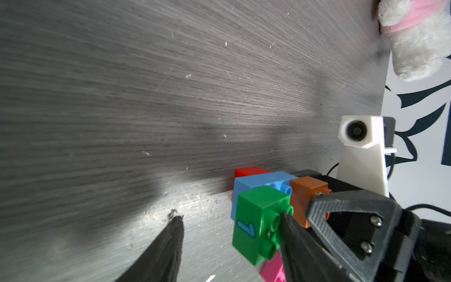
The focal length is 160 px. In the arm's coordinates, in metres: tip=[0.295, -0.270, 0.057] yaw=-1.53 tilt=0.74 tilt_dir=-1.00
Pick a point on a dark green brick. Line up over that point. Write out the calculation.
Dark green brick: at (258, 219)
Going straight down, the gripper lands at: (229, 224)
Offset right in the picture ≈ 0.003 m
Offset up in the picture ≈ 0.012 m
Picture right, in the arm's axes = (cos(yaw), sin(yaw)) = (cos(-1.53), sin(-1.53)) = (0.041, -0.999)
Picture up, in the arm's axes = (-sin(yaw), cos(yaw)) = (0.999, 0.041)
Move = offset right × picture right + offset up × picture up = 0.003 × (0.041, -0.999) + 0.012 × (0.999, 0.041) = (0.012, -0.003) m
Target = tip + move = (0.295, -0.270) + (0.012, -0.003) = (0.307, -0.273) m
Distance to move = √(0.012² + (-0.003)²) = 0.012 m
Lined up to begin with (within 0.02 m)? 0.012 < 0.02, so yes
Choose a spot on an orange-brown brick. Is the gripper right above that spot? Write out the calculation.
Orange-brown brick: at (304, 195)
Going straight down, the gripper lands at: (229, 224)
Offset right in the picture ≈ 0.063 m
Offset up in the picture ≈ 0.003 m
Picture right, in the arm's axes = (cos(yaw), sin(yaw)) = (cos(-1.53), sin(-1.53)) = (0.041, -0.999)
Picture up, in the arm's axes = (-sin(yaw), cos(yaw)) = (0.999, 0.041)
Move = offset right × picture right + offset up × picture up = 0.063 × (0.041, -0.999) + 0.003 × (0.999, 0.041) = (0.006, -0.063) m
Target = tip + move = (0.295, -0.270) + (0.006, -0.063) = (0.301, -0.333) m
Distance to move = √(0.006² + (-0.063)²) = 0.063 m
Lined up (within 0.02 m)? 0.063 ≥ 0.02, so no
